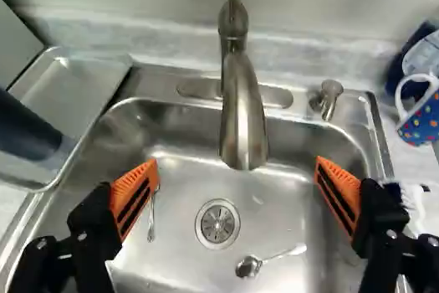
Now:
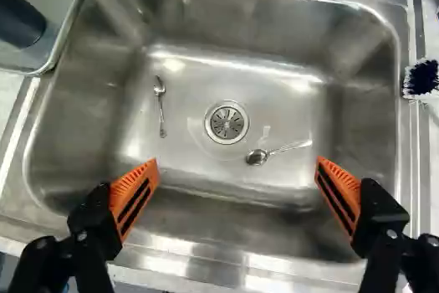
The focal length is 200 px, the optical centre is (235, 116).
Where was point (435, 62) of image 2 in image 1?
[397, 185]
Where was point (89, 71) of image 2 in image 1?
[90, 178]
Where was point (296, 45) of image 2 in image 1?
[280, 150]
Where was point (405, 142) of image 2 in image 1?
hidden
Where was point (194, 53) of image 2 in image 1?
[189, 154]
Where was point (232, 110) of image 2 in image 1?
[223, 208]
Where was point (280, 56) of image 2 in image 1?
[268, 157]
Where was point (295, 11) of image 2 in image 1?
[274, 128]
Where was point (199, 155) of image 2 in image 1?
[186, 263]
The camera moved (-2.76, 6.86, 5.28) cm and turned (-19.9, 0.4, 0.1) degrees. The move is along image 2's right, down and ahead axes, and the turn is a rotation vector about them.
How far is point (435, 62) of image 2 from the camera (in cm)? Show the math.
Match in image 1: (397, 185)
Lens distortion: small
Without the rotation = (397, 185) rotated by (19.9, -0.4, -0.1) degrees = (386, 113)
Shift in y = 113 - 62 = 51 px
Pixels from centre = 113 - 116 = -3 px
Depth = (focal length * move down - pixels from centre * move ahead) / shift = (200 * 6.86 - (-3) * 5.28) / 51 = (1372 - (-15.84)) / 51 = 1387.84 / 51 = 27.2 cm
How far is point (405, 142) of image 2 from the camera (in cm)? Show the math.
Match in image 1: hidden, so can't triangulate
Depth ≈ 28.7 cm
